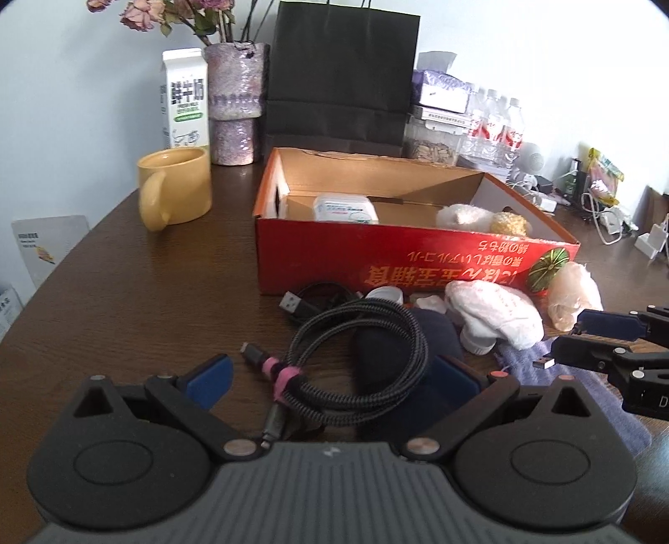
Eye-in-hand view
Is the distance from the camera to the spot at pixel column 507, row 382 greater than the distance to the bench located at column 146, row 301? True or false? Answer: false
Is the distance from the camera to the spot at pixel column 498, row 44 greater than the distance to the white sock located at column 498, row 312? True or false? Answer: true
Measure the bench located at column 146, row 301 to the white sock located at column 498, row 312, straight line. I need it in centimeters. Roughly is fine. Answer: About 29 centimeters apart.
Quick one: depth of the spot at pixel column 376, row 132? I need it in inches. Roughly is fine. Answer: Roughly 20 inches.
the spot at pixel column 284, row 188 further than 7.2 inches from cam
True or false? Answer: true
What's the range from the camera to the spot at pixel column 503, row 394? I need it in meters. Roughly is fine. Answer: 0.08 meters, roughly.
